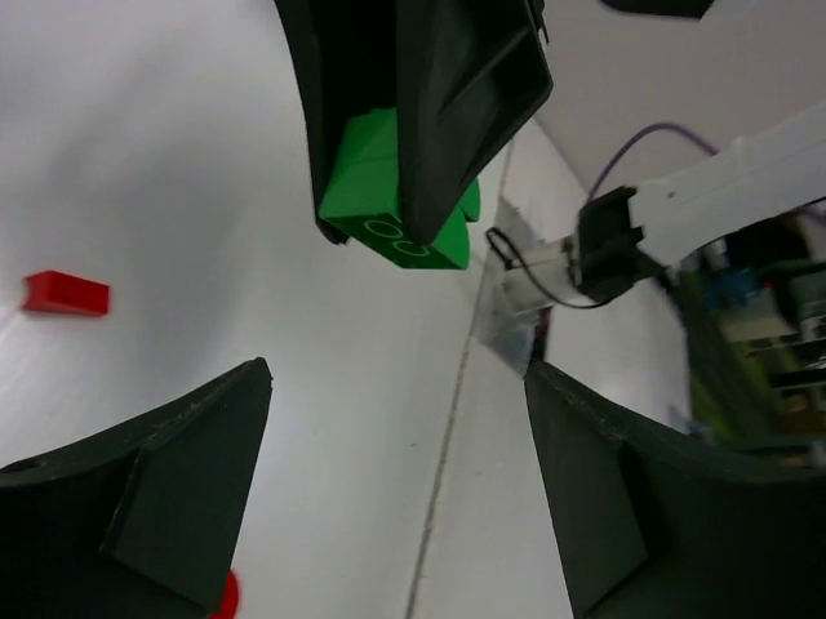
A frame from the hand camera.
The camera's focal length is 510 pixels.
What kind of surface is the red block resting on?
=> A plain white tabletop.
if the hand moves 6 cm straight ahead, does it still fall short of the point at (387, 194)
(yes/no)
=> No.
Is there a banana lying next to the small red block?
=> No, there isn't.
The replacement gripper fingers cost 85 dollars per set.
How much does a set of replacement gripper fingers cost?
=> A set costs 85 dollars.
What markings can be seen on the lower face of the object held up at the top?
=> It has round, ring-shaped outlines on it.
